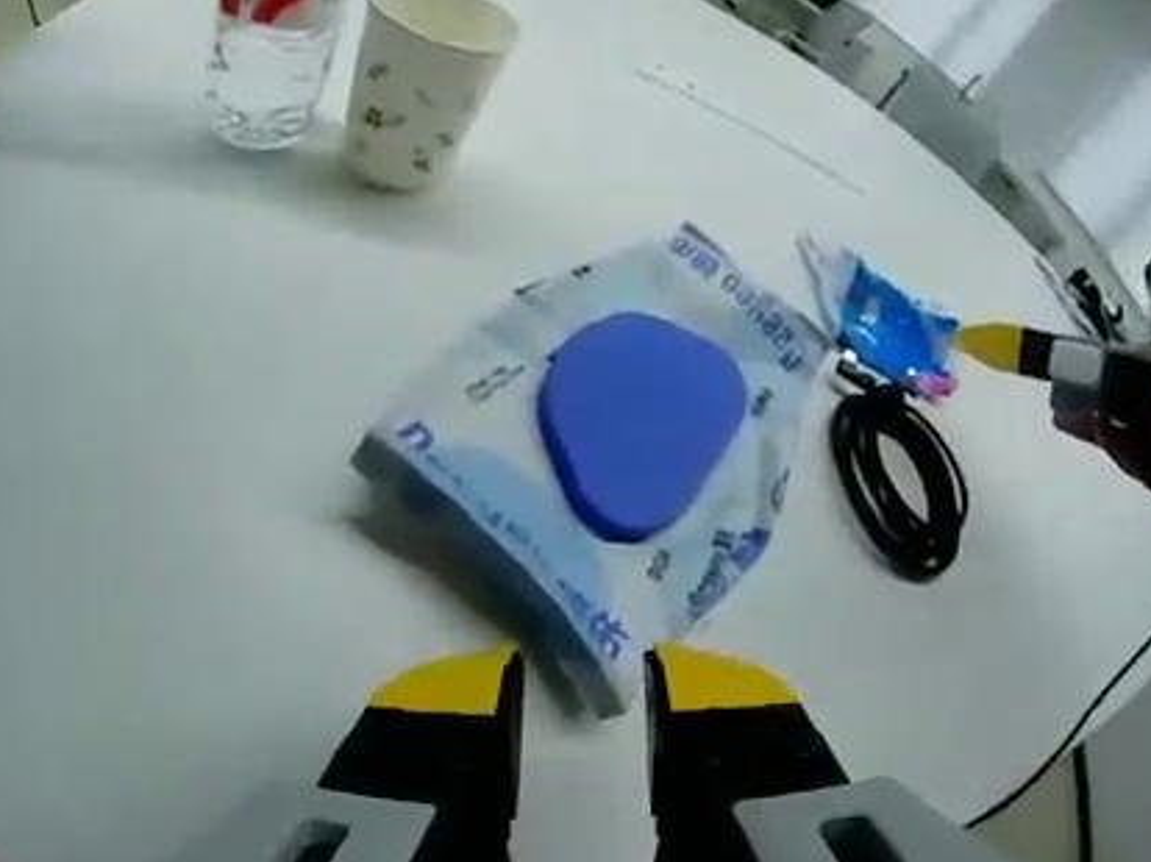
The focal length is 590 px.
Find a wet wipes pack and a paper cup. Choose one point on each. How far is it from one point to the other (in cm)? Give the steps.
Wet wipes pack: pixel (610, 488), depth ≈ 19.5 cm
Paper cup: pixel (437, 43), depth ≈ 18.0 cm
Difference across the image ≈ 16.9 cm
Depth difference = 19.5 - 18.0 = 1.5 cm
Total distance = sqrt(difference across the image^2 + depth difference^2) = sqrt(16.9^2 + 1.5^2) = 17.0 cm
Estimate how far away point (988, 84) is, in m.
2.339
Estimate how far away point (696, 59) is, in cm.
57.6
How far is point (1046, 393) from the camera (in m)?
0.558
